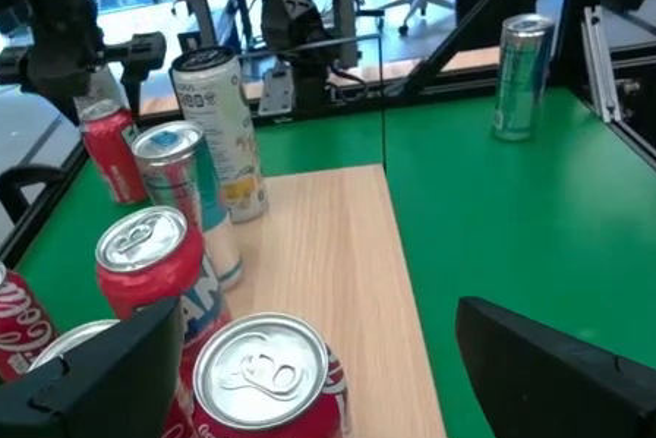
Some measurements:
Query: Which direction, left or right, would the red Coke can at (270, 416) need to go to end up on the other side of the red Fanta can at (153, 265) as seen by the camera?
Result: left
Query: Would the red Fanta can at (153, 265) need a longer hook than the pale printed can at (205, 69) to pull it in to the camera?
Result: no
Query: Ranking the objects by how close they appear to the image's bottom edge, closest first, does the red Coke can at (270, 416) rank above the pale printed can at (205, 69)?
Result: yes
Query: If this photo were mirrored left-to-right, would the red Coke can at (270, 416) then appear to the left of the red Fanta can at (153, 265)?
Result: yes
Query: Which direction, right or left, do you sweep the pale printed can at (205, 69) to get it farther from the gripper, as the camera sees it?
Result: left
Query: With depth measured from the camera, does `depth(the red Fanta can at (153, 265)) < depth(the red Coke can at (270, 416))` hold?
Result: no
